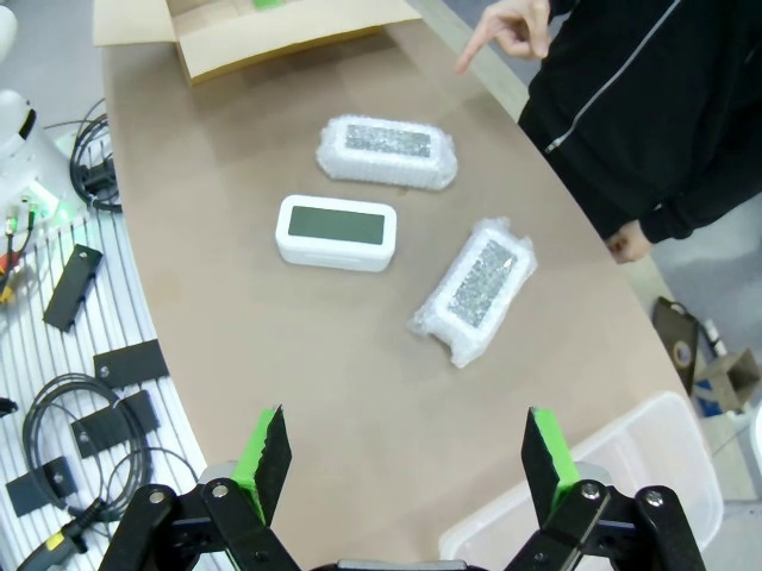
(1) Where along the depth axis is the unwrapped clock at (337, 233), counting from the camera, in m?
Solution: 0.48
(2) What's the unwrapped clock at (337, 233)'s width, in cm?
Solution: 8
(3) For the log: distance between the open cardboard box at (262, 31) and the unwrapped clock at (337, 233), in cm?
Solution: 32
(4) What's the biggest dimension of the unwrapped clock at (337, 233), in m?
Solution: 0.14
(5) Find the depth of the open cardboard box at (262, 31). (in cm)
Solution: 50
